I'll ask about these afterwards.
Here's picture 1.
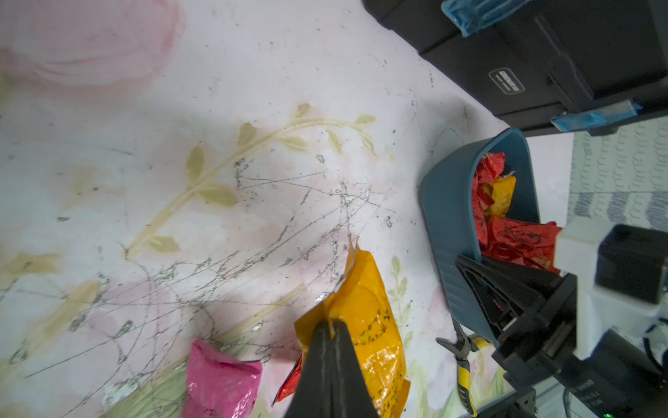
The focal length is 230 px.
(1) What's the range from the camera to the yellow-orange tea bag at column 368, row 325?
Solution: approx. 10.6 cm
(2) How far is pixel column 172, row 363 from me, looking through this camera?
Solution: approx. 17.5 cm
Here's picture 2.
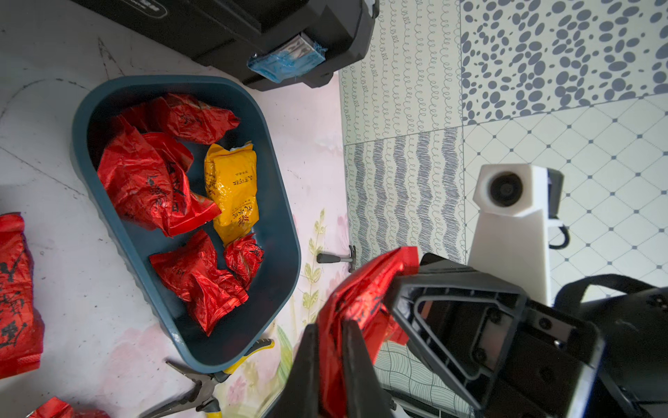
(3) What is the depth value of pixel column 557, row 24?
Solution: approx. 42.4 cm
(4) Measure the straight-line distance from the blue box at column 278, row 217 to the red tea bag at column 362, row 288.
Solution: approx. 22.5 cm
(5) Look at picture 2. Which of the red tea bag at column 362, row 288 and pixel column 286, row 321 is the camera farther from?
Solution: pixel column 286, row 321
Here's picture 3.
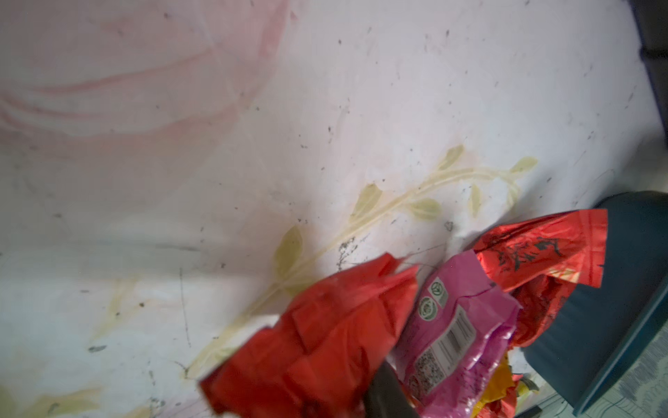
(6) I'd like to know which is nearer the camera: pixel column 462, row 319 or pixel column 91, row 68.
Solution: pixel column 91, row 68
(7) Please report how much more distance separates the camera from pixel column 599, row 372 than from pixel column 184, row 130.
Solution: approx. 14.7 cm
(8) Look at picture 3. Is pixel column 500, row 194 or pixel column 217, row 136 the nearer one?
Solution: pixel column 217, row 136
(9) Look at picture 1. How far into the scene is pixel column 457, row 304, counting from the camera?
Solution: approx. 30.6 cm
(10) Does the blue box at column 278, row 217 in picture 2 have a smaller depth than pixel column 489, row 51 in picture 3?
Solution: no
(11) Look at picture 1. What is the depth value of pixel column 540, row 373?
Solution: approx. 18.0 cm
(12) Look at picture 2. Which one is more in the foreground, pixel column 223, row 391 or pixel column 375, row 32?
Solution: pixel column 223, row 391
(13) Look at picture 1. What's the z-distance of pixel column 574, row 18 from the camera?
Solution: approx. 20.5 cm
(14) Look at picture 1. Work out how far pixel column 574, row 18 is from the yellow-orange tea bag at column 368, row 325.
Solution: approx. 30.1 cm
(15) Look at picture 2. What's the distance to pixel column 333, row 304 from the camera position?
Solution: approx. 9.3 cm
